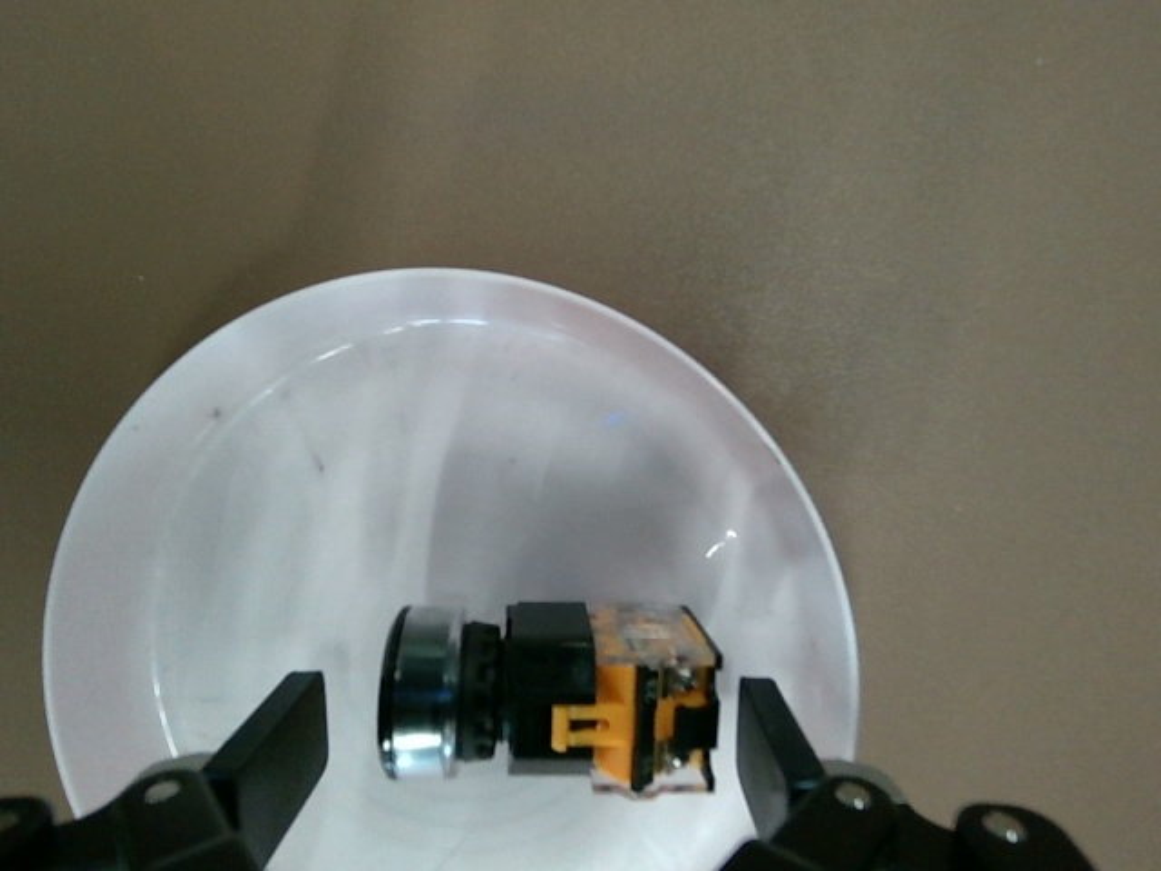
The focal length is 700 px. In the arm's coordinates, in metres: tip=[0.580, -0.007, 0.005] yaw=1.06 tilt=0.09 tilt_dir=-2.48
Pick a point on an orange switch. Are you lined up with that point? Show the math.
Orange switch: pixel (554, 697)
Where the gripper would land: (538, 693)
Offset right in the picture ≈ 0.007 m
Offset up in the picture ≈ 0.012 m
Picture right, in the arm's axes = (cos(yaw), sin(yaw)) = (cos(1.06), sin(1.06)) = (0.489, 0.872)
Picture up, in the arm's axes = (-sin(yaw), cos(yaw)) = (-0.872, 0.489)
Move = offset right × picture right + offset up × picture up = 0.007 × (0.489, 0.872) + 0.012 × (-0.872, 0.489) = (-0.007, 0.012) m
Target = tip + move = (0.580, -0.007) + (-0.007, 0.012) = (0.573, 0.005) m
Length of the move = √((-0.007)² + 0.012²) = 0.014 m
Lined up (within 0.02 m)? 0.014 < 0.02, so yes
